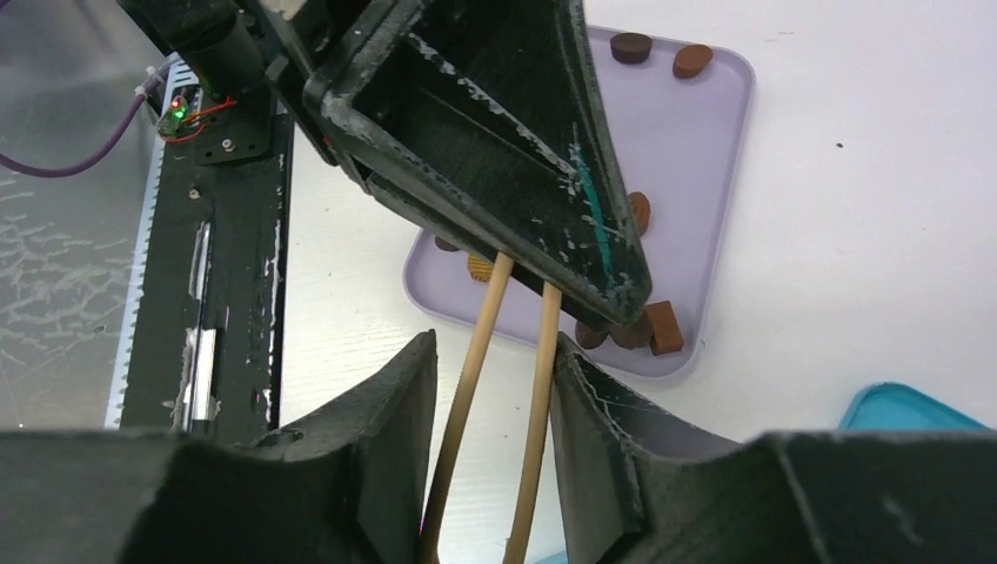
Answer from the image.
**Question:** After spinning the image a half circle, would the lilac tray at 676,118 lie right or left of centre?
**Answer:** left

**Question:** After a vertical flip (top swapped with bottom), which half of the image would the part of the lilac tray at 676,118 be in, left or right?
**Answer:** right

